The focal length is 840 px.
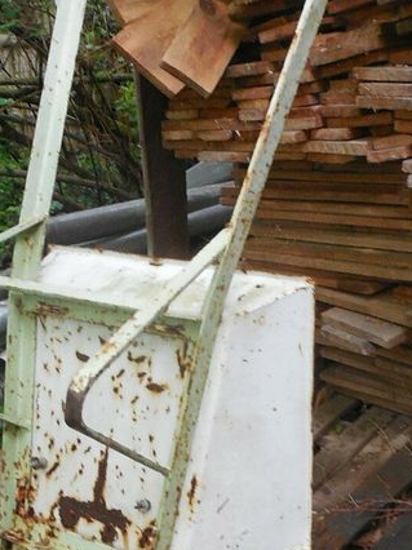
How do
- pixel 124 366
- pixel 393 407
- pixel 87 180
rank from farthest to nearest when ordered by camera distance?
pixel 87 180
pixel 393 407
pixel 124 366

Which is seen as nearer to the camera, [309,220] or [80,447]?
[80,447]

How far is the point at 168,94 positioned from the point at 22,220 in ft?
4.66

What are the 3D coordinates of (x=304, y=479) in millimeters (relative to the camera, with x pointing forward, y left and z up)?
(2198, -260, -542)

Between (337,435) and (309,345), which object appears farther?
(337,435)

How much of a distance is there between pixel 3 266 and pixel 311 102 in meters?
2.21

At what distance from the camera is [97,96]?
18.3ft

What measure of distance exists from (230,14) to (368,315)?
4.60 feet

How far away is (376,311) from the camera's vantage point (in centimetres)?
356

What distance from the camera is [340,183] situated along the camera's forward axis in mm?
3596

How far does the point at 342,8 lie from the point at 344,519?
1938mm

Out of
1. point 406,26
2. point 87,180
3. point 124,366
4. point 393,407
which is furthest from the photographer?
point 87,180

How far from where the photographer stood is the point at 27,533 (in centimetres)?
228

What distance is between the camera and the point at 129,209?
4733mm

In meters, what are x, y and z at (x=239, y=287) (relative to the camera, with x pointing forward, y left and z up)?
(2.08, -0.08, -0.03)

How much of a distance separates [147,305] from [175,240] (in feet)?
8.02

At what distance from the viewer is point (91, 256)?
2389 millimetres

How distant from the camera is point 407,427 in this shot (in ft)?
11.7

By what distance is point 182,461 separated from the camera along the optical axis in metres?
1.91

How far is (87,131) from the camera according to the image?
18.1 feet

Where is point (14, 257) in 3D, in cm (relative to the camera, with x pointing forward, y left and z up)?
(239, 54, 5)

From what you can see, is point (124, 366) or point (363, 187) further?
point (363, 187)

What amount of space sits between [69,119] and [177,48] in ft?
7.07
